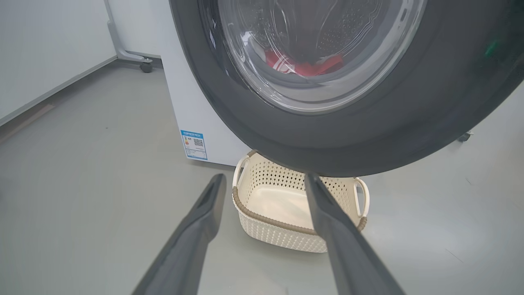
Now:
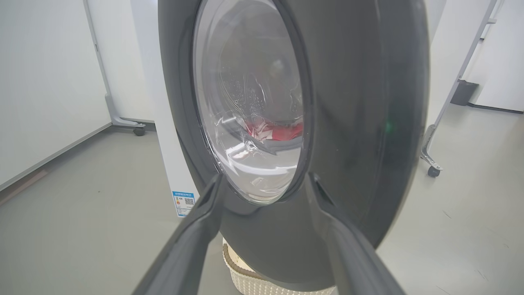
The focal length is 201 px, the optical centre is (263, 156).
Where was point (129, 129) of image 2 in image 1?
[135, 65]
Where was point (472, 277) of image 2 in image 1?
[484, 245]
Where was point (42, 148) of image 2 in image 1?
[45, 79]
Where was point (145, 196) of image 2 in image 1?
[154, 135]
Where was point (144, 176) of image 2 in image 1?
[152, 115]
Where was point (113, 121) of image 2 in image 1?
[118, 54]
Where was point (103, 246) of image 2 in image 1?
[112, 181]
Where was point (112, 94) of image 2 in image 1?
[115, 22]
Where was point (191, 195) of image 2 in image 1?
[201, 135]
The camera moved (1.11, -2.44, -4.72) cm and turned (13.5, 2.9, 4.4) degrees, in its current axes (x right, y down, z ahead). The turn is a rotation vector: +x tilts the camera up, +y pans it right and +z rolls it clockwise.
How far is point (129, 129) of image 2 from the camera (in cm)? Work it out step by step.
Same point in image 1: (135, 65)
Lens distortion: small
Without the rotation = (135, 65) rotated by (-13.5, -2.9, -4.4) degrees = (125, 125)
Parallax in x = 125 - 129 = -4 px, too small to triangulate
Depth ~ 108.7 cm
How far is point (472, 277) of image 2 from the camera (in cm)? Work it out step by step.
Same point in image 1: (484, 245)
Lens distortion: too large to triangulate
Depth ~ 50.9 cm
